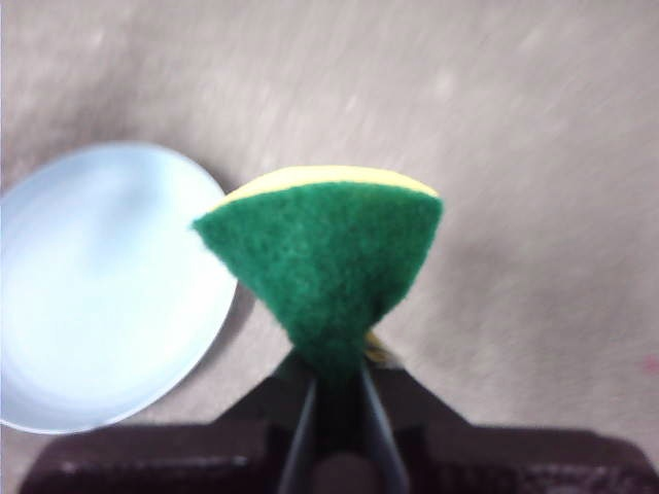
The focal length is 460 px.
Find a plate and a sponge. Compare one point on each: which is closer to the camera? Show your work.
Plate: pixel (117, 297), depth ≈ 31.9 cm
Sponge: pixel (327, 242), depth ≈ 9.6 cm
Compare the depths: 9.6 < 31.9
Closer to the camera: sponge
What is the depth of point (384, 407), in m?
0.084
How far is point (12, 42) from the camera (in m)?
0.435
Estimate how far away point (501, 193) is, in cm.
33.0
